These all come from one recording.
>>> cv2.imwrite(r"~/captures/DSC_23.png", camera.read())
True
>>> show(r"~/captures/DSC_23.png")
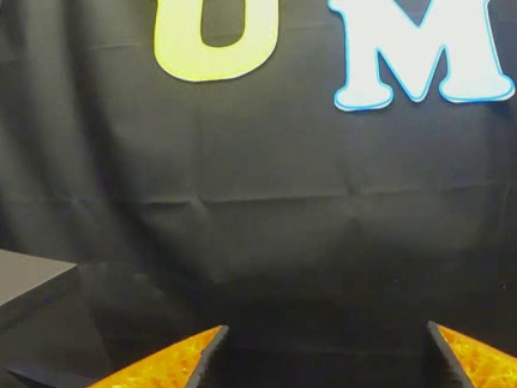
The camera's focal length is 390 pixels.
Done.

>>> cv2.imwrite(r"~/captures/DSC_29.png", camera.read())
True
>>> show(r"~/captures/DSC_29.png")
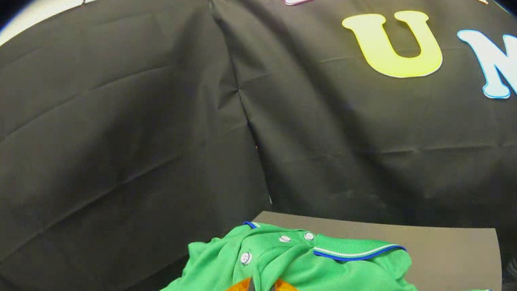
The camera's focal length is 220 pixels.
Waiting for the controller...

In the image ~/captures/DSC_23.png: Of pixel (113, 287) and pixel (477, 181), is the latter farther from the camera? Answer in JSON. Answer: {"value": false}
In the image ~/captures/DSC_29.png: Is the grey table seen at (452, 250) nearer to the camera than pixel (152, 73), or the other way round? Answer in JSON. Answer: {"value": "grey table seen at (452, 250)"}
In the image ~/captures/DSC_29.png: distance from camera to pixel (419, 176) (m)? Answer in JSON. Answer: {"value_m": 0.616}
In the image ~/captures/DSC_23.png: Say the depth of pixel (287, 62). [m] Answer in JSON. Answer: {"value_m": 0.745}
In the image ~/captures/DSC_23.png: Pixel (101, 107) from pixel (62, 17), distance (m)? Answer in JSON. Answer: {"value_m": 0.318}
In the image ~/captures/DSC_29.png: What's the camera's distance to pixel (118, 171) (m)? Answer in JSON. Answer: {"value_m": 0.538}
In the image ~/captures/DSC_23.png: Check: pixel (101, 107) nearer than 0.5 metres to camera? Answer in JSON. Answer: {"value": false}
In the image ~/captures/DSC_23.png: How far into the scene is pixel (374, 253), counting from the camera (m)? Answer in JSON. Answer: {"value_m": 0.727}
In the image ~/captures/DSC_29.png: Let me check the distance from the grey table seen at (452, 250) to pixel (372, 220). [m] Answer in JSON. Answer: {"value_m": 0.678}
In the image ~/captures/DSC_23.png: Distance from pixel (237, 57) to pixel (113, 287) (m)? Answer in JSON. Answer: {"value_m": 0.653}
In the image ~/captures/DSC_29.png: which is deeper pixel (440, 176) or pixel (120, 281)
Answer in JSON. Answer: {"value": "pixel (440, 176)"}
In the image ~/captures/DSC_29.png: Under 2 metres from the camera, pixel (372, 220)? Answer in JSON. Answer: {"value": true}
